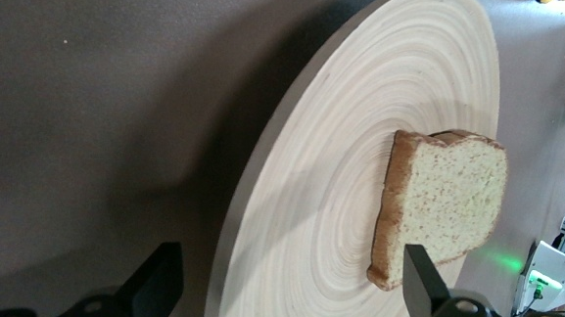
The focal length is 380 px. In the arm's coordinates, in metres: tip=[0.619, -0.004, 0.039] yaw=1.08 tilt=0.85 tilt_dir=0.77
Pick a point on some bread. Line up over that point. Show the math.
Bread: pixel (447, 177)
Spot straight below the gripper: (269, 252)
Error right in the picture ≈ 0.166 m
Error up in the picture ≈ -0.022 m, after correcting for the viewing angle (in raw pixels, the point is above the landing spot)
Picture right, in the arm's axes = (cos(yaw), sin(yaw)) = (cos(1.08), sin(1.08)) = (0.471, 0.882)
Picture up, in the arm's axes = (-sin(yaw), cos(yaw)) = (-0.882, 0.471)
Move = error right × picture right + error up × picture up = 0.166 × (0.471, 0.882) + (-0.022) × (-0.882, 0.471) = (0.098, 0.136) m
Goal = tip + move = (0.619, -0.004) + (0.098, 0.136) = (0.717, 0.132) m
Distance to move = √(0.098² + 0.136²) = 0.168 m
Lined up already (within 0.02 m)? 0.168 ≥ 0.02, so no
